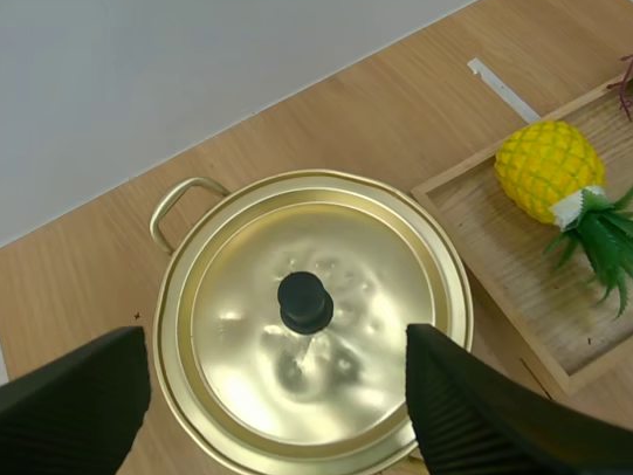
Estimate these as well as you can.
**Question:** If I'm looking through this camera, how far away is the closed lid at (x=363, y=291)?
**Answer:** Approximately 9.5 inches.

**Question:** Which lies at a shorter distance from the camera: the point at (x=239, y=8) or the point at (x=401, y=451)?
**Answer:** The point at (x=401, y=451).

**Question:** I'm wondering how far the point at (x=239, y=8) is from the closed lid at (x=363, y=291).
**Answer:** Approximately 8.4 inches.

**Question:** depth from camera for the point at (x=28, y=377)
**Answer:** Approximately 3.4 inches.

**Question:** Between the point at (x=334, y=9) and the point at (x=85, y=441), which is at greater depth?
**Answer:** The point at (x=334, y=9).

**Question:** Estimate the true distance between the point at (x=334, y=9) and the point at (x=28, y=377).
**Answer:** Approximately 13.5 inches.

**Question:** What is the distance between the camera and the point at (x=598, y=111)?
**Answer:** Approximately 13.6 inches.

